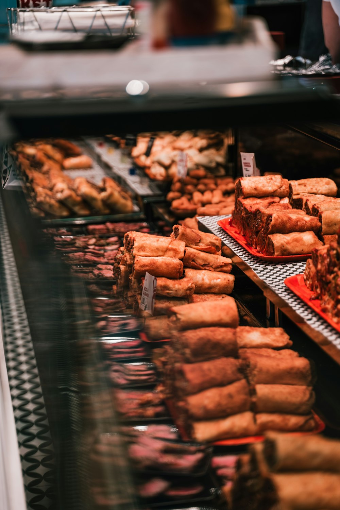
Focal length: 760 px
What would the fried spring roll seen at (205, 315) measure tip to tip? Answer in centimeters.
11.5 cm
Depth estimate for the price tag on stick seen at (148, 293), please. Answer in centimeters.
142.1 cm
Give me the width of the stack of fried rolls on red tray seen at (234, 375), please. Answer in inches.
8.0 in
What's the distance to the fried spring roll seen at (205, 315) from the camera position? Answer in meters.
1.267 m
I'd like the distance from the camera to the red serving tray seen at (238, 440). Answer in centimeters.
112.4 cm
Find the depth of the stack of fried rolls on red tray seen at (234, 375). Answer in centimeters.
118.0 cm
